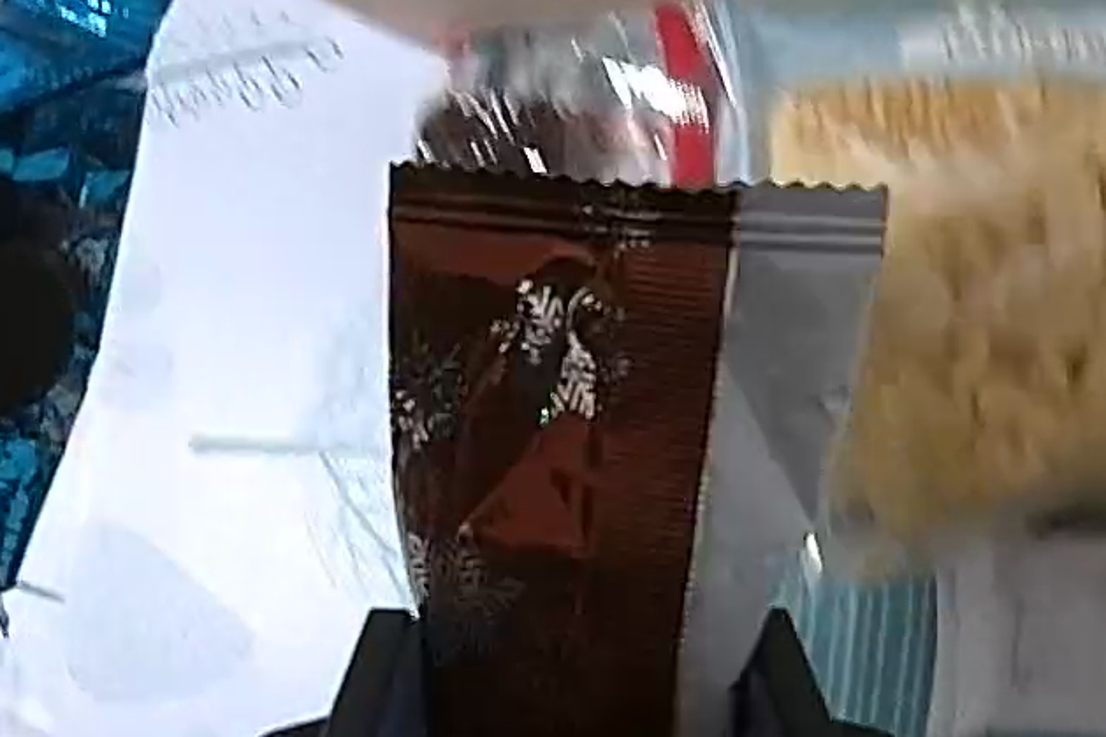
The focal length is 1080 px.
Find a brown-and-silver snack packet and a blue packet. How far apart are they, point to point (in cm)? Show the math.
Brown-and-silver snack packet: at (616, 373), depth ≈ 10.7 cm
Blue packet: at (9, 127), depth ≈ 9.3 cm
Offset in the image plane ≈ 6.4 cm
Depth offset = 10.7 - 9.3 = 1.4 cm
Total distance = √(offset in the image plane² + depth offset²) = √(6.4² + 1.4²) = 6.6 cm
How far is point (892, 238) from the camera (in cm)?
19.3
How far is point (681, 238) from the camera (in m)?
0.104
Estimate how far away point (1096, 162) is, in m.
0.184
